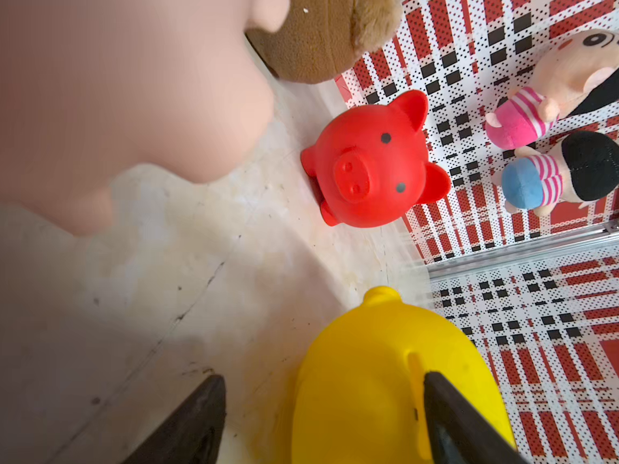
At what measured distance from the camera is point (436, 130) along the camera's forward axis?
54.3 centimetres

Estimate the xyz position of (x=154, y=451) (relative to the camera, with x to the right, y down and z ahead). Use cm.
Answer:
(-3.5, 4.6, 6.3)

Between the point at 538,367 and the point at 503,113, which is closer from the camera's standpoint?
the point at 503,113

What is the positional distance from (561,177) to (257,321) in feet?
1.89

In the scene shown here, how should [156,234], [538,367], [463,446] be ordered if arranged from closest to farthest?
[463,446], [156,234], [538,367]

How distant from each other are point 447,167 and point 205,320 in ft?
2.02

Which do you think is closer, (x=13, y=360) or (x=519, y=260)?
(x=13, y=360)

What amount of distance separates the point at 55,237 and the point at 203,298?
57 mm

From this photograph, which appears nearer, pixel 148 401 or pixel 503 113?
pixel 148 401

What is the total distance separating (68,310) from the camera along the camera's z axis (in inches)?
3.48

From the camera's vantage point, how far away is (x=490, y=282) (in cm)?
71.9

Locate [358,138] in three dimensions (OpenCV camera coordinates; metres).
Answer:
(0.038, -0.067, 0.208)

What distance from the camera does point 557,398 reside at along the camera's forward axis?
52.3 centimetres

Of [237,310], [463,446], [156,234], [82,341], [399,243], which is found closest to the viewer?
[463,446]

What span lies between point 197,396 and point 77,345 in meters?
0.04

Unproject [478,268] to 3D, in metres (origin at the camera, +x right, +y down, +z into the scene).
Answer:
(0.477, 0.095, 0.744)

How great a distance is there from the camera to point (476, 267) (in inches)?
29.38

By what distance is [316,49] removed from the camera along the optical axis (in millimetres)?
208

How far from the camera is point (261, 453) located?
0.13 m

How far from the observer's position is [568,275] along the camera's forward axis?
0.63 m

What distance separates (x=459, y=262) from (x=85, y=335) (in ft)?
2.80

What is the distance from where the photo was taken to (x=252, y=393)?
138 millimetres

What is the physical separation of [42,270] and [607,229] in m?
0.94
